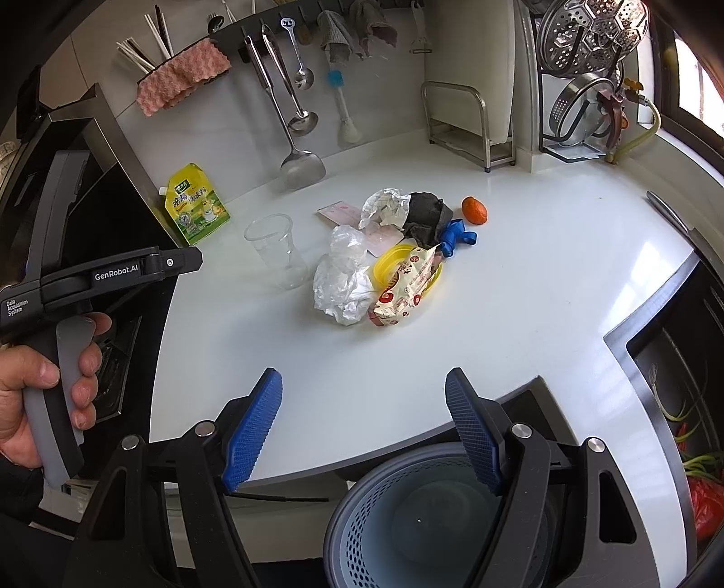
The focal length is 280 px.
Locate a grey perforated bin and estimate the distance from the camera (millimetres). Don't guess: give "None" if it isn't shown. (434, 520), 375 millimeters
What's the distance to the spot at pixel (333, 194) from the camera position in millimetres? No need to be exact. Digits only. 522
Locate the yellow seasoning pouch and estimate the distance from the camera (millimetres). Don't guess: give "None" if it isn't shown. (197, 203), 535 millimeters
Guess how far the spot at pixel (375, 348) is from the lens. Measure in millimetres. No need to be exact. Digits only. 286
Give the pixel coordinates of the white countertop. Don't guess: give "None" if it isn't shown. (521, 280)
